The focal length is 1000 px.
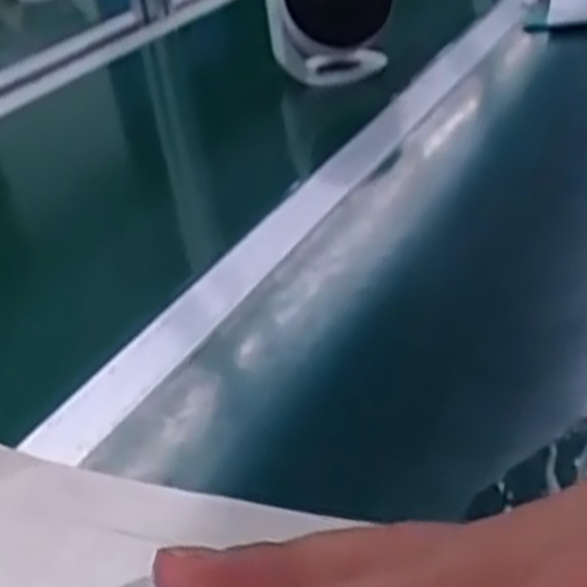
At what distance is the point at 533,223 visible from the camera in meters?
0.61

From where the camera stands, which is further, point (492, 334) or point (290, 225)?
point (290, 225)

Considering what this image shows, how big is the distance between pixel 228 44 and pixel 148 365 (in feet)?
2.87

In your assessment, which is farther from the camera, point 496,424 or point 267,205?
point 267,205

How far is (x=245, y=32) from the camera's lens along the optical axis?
130.4cm

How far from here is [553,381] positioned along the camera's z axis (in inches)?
17.85

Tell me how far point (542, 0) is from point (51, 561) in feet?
2.87

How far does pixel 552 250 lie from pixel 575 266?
0.88 inches

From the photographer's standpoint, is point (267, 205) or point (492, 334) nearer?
point (492, 334)

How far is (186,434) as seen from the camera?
46.5cm

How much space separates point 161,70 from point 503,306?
918 millimetres

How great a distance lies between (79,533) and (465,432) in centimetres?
16.9

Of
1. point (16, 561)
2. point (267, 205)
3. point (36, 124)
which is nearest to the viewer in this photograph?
point (16, 561)

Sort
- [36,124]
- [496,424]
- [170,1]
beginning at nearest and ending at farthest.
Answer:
1. [496,424]
2. [170,1]
3. [36,124]

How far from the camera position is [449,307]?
54.1 centimetres

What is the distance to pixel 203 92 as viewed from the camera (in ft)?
4.49

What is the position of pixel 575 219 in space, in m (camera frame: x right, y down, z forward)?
(0.169, -0.044, 0.602)

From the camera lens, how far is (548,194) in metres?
0.68

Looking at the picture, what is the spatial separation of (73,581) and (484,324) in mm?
250

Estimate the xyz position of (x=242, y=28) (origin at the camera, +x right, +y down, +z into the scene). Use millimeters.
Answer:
(-64, -337, 1306)

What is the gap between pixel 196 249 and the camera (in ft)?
4.91

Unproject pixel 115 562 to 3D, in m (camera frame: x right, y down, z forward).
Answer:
(-0.068, 0.103, 0.379)

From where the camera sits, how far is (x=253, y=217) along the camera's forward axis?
4.816 feet
